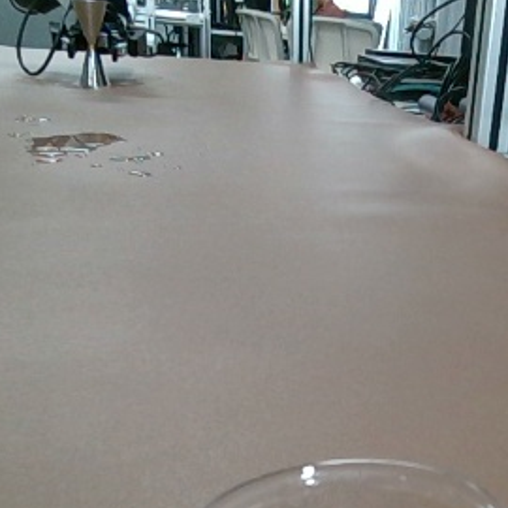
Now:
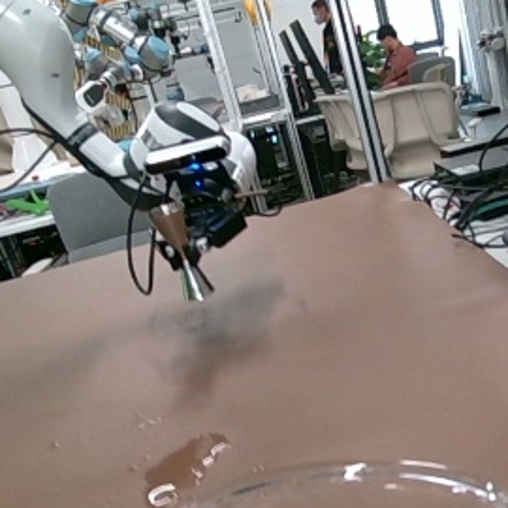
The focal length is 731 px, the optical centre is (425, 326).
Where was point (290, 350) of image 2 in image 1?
[195, 113]
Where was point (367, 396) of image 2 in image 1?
[274, 142]
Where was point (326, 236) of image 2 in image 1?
[239, 77]
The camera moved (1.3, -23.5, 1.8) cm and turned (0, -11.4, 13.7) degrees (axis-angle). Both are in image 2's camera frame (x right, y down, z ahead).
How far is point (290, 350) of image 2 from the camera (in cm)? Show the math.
Same point in image 1: (195, 113)
Lens distortion: small
Corrected for the turn = (195, 113) rotated by (0, 11.4, -13.7) degrees = (305, 164)
Shift in y = 164 − 350 = -186 px
Pixels from centre = 164 − 326 = -162 px
Depth = (focal length × move down − pixels from centre × move ahead) / shift = (731 × (-23.5) − (-162) × 1.8) / (-186) = (-17178.5 − (-291.6)) / (-186) = -16886.9 / (-186) = 90.8 cm
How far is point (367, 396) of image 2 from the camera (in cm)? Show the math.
Same point in image 1: (274, 142)
Lens distortion: small
Corrected for the turn = (274, 142) rotated by (0, 11.4, -13.7) degrees = (382, 170)
Shift in y = 170 − 396 = -226 px
Pixels from centre = 170 − 326 = -156 px
Depth = (focal length × move down − pixels from centre × move ahead) / shift = (731 × (-23.5) − (-156) × 1.8) / (-226) = (-17178.5 − (-280.8)) / (-226) = -16897.7 / (-226) = 74.8 cm
